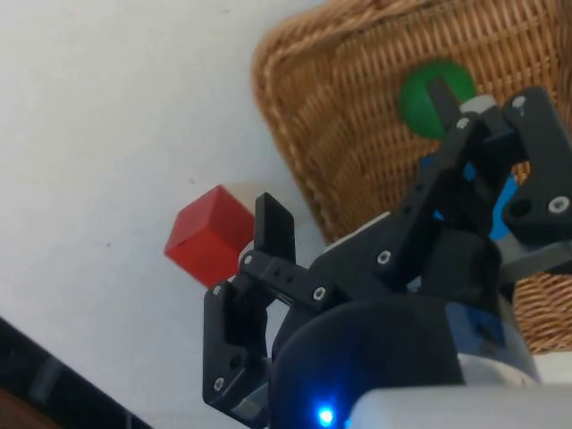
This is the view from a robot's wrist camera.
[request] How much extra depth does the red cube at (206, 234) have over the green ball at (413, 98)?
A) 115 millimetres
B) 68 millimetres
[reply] B
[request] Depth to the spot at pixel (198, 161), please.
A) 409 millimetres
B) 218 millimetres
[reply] A
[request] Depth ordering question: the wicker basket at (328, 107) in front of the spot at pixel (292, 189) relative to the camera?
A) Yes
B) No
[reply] A
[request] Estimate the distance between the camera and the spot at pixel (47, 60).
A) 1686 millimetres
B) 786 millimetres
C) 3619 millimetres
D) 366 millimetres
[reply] D
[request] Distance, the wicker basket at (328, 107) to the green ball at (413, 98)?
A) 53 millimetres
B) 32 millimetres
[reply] A
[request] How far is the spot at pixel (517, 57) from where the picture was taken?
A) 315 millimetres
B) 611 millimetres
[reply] A
